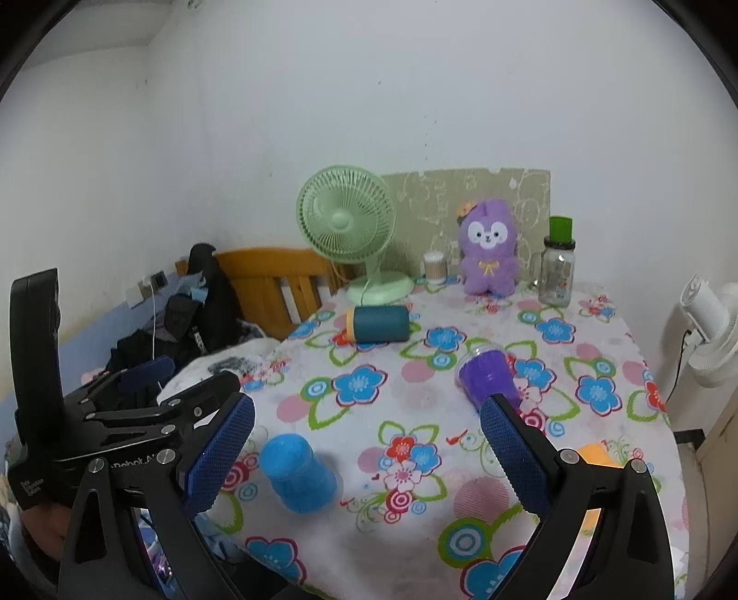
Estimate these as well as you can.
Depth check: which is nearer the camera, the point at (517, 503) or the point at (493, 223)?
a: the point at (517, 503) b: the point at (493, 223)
a
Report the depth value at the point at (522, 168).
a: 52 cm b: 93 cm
a
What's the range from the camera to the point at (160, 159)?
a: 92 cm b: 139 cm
a
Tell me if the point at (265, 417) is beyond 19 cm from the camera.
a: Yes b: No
a
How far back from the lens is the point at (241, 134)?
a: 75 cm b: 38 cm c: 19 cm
a
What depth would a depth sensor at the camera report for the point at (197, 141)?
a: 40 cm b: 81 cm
b
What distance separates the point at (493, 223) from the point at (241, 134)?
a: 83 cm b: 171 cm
a
